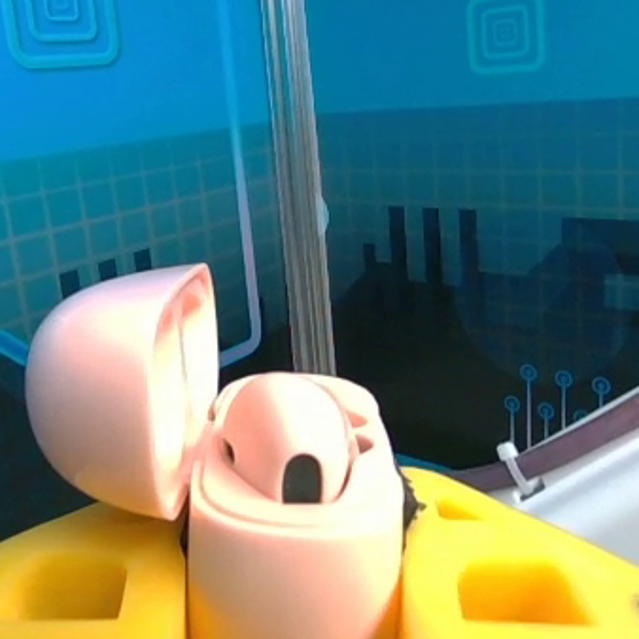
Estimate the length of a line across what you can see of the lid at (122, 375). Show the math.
Actual size ≈ 2.3 cm
Edge pixels: (122, 278), (122, 507)
Size in pixels = 507 − 278 = 229 px
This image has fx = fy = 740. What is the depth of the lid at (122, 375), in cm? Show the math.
Depth = focal length × actual size / size in pixels = 740 × 2.3 / 229 = 7.4 cm
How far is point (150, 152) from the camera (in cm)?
73.8
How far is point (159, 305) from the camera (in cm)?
7.3
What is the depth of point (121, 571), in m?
0.070
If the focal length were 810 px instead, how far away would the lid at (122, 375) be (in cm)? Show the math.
Depth = focal length × actual size / size in pixels = 810 × 2.3 / 229 = 8.1 cm
